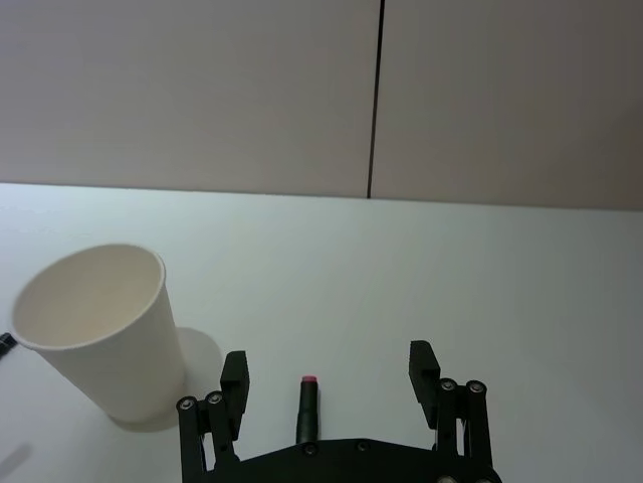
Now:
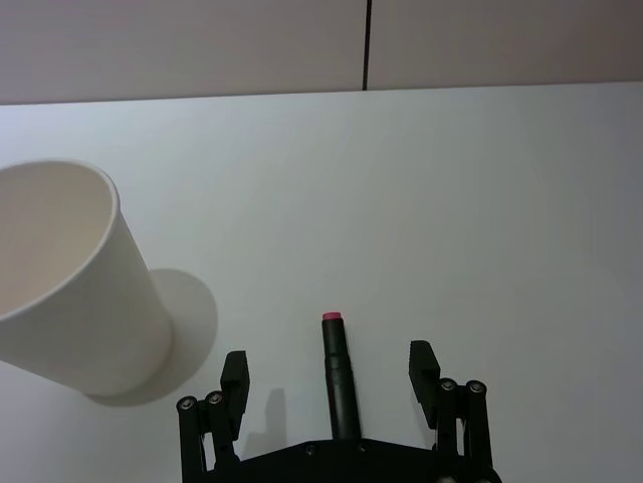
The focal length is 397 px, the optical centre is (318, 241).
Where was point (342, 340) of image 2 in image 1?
[313, 400]
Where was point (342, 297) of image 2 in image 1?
[321, 366]
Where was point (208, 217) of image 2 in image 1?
[227, 289]
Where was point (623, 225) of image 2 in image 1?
[567, 332]
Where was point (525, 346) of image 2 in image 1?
hidden
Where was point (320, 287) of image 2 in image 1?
[306, 356]
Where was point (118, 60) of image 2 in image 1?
[178, 159]
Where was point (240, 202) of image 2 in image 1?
[254, 280]
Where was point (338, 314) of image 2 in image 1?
[314, 378]
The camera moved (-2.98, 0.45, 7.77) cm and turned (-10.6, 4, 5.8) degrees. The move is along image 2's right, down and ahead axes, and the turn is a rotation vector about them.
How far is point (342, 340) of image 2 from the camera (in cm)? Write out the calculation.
Match in image 1: (313, 400)
Lens distortion: small
Corrected for the turn = (313, 400) rotated by (10.6, -4, -5.8) degrees = (298, 321)
Parallax in x = 298 - 342 = -44 px
Pixels from centre = 298 - 318 = -20 px
Depth = (focal length × move right - pixels from centre × move ahead) / parallax = (397 × (-2.98) - (-20) × 7.77) / (-44) = (-1183.06 - (-155.4)) / (-44) = -1027.66 / (-44) = 23.4 cm
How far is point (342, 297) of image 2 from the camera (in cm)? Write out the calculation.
Match in image 1: (321, 366)
Lens distortion: small
Corrected for the turn = (321, 366) rotated by (10.6, -4, -5.8) degrees = (302, 290)
Parallax in x = 302 - 342 = -40 px
Pixels from centre = 302 - 318 = -16 px
Depth = (focal length × move right - pixels from centre × move ahead) / parallax = (397 × (-2.98) - (-16) × 7.77) / (-40) = (-1183.06 - (-124.32)) / (-40) = -1058.74 / (-40) = 26.5 cm
